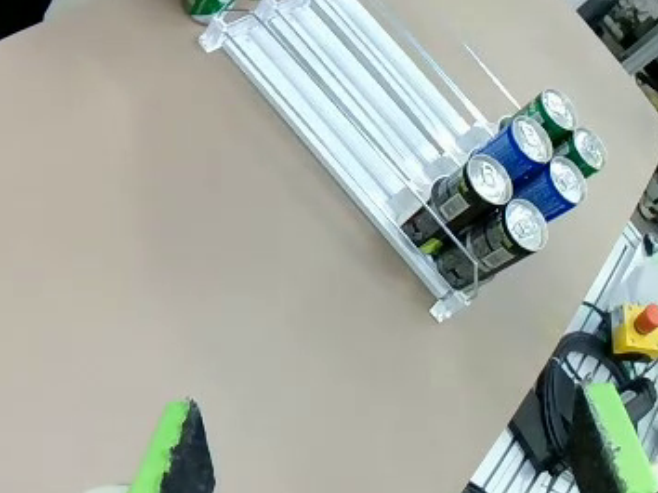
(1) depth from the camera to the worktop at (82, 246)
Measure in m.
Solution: Somewhere near 0.53 meters.
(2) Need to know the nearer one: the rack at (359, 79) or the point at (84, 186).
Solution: The point at (84, 186) is nearer.
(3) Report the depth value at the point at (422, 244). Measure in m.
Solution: 0.66 meters or so.
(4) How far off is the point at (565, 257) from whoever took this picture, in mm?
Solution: The depth is 806 millimeters.
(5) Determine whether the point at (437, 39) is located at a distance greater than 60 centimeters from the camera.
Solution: yes
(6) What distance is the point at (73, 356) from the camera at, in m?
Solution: About 0.49 meters from the camera.
